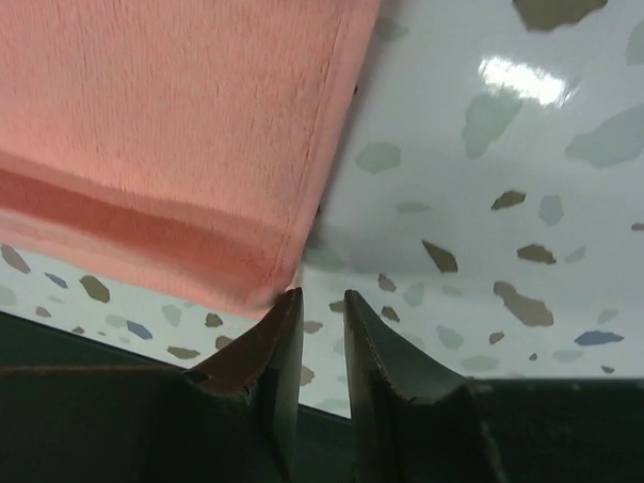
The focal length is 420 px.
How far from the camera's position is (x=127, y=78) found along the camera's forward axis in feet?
0.407

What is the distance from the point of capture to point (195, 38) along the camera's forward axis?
113mm

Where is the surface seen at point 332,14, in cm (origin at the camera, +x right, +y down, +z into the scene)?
(0.2, -5.6, 10.3)

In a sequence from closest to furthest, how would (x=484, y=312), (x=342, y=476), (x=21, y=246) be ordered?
(x=484, y=312) < (x=21, y=246) < (x=342, y=476)

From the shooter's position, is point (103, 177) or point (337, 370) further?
point (337, 370)

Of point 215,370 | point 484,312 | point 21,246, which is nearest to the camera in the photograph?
point 215,370

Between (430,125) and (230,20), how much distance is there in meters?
0.060

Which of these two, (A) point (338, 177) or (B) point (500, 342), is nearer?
(A) point (338, 177)

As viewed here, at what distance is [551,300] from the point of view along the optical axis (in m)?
0.152

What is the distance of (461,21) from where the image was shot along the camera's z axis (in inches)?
3.97

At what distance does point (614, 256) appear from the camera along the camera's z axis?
0.134 metres

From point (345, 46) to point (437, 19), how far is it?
2.3cm

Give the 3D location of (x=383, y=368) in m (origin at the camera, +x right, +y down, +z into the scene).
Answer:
(0.012, 0.024, 0.079)

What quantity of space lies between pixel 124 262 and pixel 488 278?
0.145m

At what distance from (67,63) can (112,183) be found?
0.139ft

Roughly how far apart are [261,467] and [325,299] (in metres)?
0.107

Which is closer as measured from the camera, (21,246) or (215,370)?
(215,370)

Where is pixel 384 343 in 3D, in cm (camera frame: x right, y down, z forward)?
(1.4, 2.3, 9.4)

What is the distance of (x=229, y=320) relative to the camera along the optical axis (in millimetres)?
198

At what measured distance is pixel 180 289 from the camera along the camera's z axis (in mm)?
179

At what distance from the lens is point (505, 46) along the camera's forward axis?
102 mm

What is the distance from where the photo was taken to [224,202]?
0.147 m

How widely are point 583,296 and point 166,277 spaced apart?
161 millimetres
